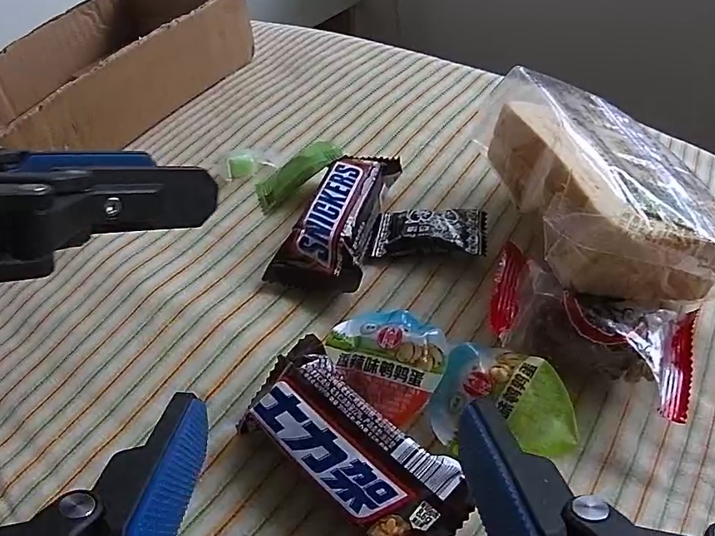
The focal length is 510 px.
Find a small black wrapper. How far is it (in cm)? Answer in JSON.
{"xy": [406, 233], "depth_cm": 21.6}
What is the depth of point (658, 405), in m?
0.139
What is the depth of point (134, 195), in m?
0.135
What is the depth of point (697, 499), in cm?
13.0
